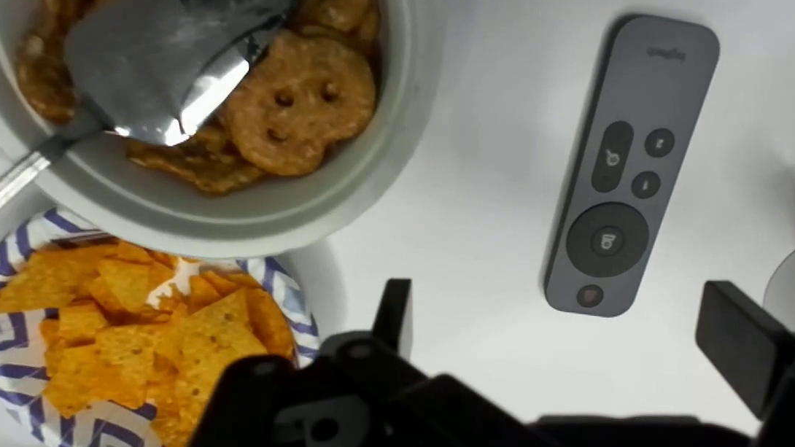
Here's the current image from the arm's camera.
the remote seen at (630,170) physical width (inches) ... 2.0
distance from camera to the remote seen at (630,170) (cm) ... 24.3
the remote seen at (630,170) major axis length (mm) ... 142
